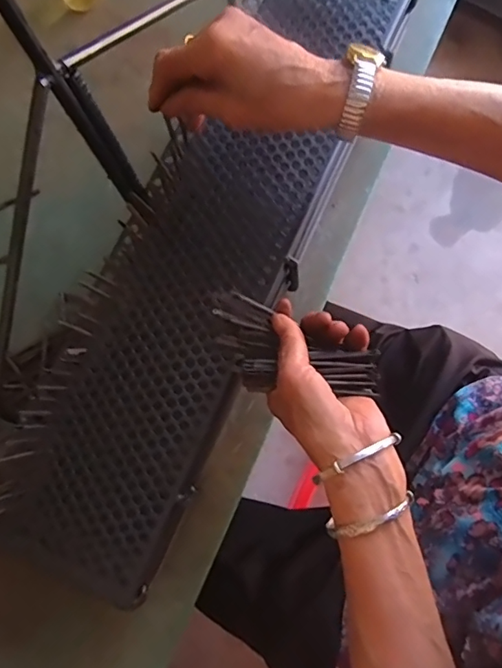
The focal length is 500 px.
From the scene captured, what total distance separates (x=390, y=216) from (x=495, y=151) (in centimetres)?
84.9

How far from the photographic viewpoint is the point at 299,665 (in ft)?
1.592

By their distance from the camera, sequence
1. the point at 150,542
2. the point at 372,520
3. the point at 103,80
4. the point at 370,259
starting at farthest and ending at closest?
the point at 370,259
the point at 103,80
the point at 150,542
the point at 372,520

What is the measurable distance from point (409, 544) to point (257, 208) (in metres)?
0.285

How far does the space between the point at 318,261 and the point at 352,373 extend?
167 mm

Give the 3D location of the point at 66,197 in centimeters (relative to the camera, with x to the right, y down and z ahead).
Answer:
(-19.6, -14.6, 53.8)

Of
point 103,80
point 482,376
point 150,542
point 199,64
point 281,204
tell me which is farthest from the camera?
point 103,80

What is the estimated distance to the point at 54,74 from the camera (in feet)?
0.944

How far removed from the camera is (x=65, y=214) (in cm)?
54.2

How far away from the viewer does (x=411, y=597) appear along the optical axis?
302 mm

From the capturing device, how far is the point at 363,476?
1.013 feet

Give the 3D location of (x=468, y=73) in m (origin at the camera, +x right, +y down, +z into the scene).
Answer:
(0.622, -0.746, 1.405)

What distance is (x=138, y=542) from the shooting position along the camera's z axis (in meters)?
0.377

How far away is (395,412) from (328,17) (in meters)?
0.398

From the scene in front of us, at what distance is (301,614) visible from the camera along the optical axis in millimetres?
487

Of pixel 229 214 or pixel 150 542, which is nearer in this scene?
pixel 150 542

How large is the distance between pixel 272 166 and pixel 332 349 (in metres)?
0.171

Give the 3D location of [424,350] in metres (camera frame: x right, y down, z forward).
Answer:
(0.195, 0.019, 0.548)

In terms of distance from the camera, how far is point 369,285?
116.1 centimetres

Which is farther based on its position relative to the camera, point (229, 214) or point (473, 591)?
point (229, 214)

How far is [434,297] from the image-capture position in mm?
1155

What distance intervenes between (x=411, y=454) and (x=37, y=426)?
14.13 inches

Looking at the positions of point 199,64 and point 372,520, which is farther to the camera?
point 199,64
